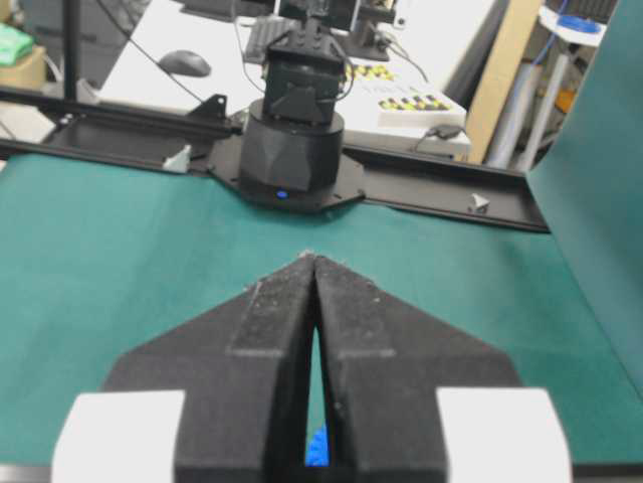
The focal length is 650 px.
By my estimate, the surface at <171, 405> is 2.8 inches from the camera.
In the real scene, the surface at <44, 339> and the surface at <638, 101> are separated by 22.2 inches, point to point.
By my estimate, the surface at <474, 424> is 2.7 inches from the camera.
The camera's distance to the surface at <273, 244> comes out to 27.6 inches.
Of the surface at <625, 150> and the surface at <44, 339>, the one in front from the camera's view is the surface at <44, 339>.
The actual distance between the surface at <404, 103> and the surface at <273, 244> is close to 22.3 inches.
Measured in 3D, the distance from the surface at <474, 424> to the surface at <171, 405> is 1.3 inches.
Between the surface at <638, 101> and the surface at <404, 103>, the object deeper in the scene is the surface at <404, 103>.
